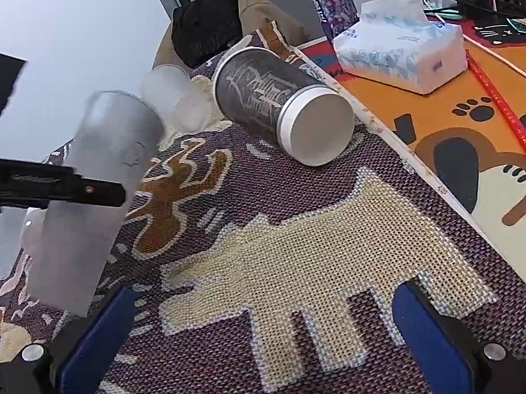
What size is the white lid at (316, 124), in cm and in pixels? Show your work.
Actual span ≈ 5.9 cm
Edges: (294, 158), (337, 93)
Span in pixels = sqrt((337 - 294)^2 + (158 - 93)^2) = 78 px
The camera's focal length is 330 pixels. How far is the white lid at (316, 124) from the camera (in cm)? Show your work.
Distance from the camera = focal length * actual span / span in pixels = 330 * 5.9 / 78 = 25.0 cm
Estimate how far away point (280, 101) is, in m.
0.239
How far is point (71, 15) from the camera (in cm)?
140.0
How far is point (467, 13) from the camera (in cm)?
41.5
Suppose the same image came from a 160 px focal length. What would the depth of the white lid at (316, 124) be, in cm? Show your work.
Distance from the camera = focal length * actual span / span in pixels = 160 * 5.9 / 78 = 12.1 cm
